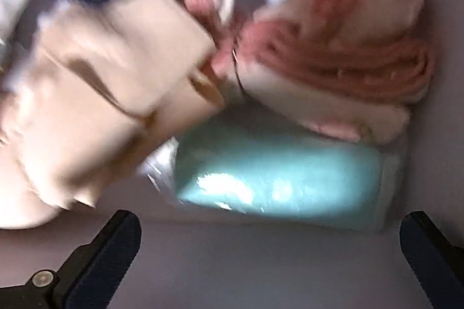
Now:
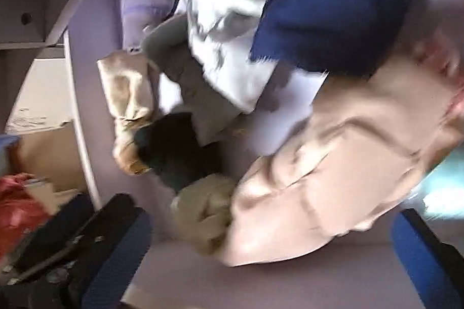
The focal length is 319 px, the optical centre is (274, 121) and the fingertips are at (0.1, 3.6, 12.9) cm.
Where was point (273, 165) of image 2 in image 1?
[1, 109]
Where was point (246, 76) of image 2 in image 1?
out of view
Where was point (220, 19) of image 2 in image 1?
out of view
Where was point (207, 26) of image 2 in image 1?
out of view
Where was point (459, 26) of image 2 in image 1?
out of view
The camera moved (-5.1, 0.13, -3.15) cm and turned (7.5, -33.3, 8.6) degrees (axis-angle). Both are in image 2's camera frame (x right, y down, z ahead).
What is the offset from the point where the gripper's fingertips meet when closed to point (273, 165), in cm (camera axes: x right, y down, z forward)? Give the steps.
Same point in image 1: (1, 109)
Lens distortion: too large to triangulate
Depth by eye ≈ 20.6 cm
Right of the camera = (x - centre x) · depth / focal length = (273 - 274) · 20.6 / 319 = -0.1 cm
Down from the camera = (y - centre y) · depth / focal length = (165 - 121) · 20.6 / 319 = 2.8 cm
Offset = (right, down, depth) - fingertips = (-0.1, 2.8, 20.6) - (0.1, 3.6, 12.9) = (-0.2, -0.8, 7.7) cm
Would the fingertips close on that exact spot? no
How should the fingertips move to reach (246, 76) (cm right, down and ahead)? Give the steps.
Same point in image 1: out of view, so can't triangulate
Depth by eye ≈ 25.0 cm
Right of the camera = (x - centre x) · depth / focal length = (246 - 274) · 25.0 / 319 = -2.2 cm
Down from the camera = (y - centre y) · depth / focal length = (76 - 121) · 25.0 / 319 = -3.5 cm
Offset = (right, down, depth) - fingertips = (-2.2, -3.5, 25.0) - (0.1, 3.6, 12.9) = (-2.3, -7.1, 12.1) cm
Would the fingertips close on that exact spot? no
